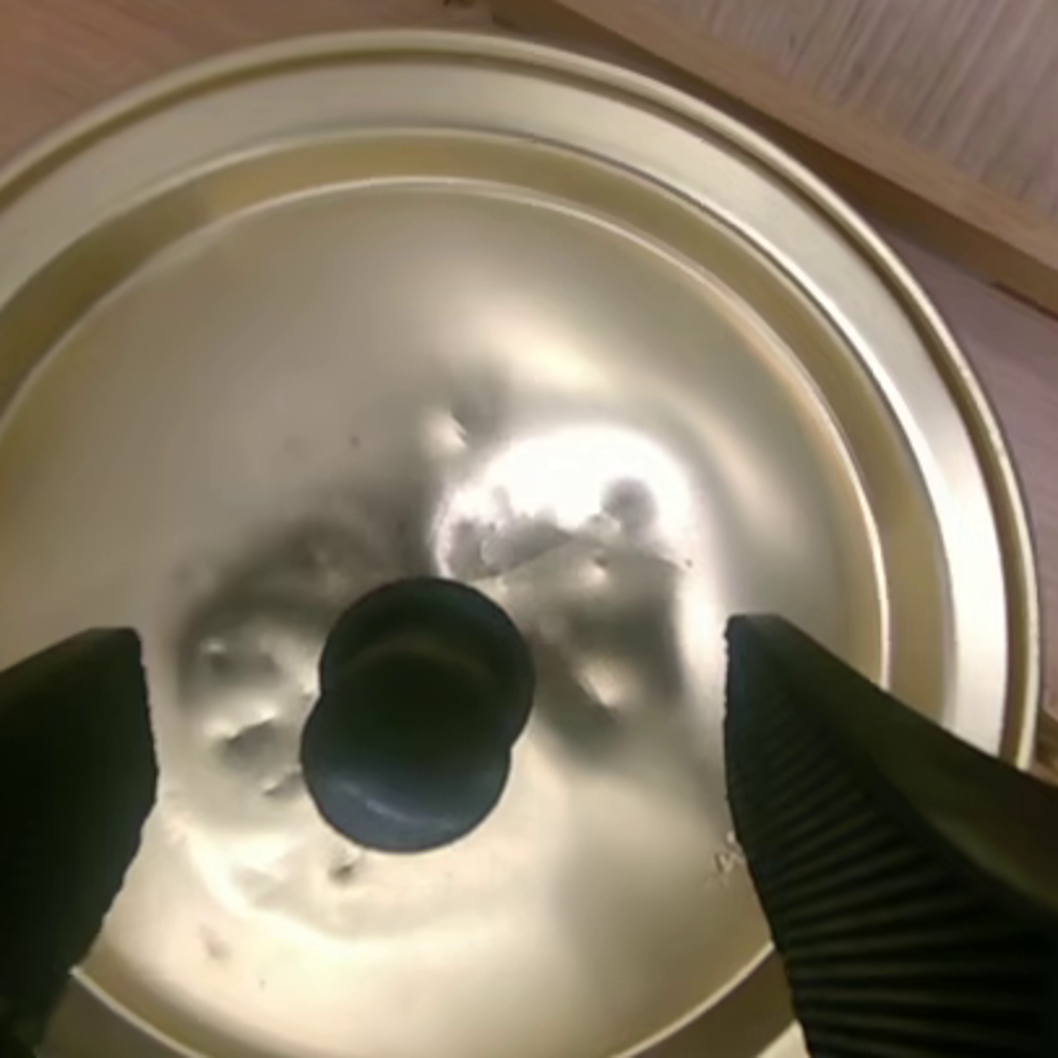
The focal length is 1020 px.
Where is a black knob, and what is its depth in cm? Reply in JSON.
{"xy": [420, 707], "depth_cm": 11.3}
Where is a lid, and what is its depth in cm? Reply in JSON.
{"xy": [616, 329], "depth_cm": 14.1}
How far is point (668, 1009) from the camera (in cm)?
14.9
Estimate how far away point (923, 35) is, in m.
0.199
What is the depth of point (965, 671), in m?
0.144
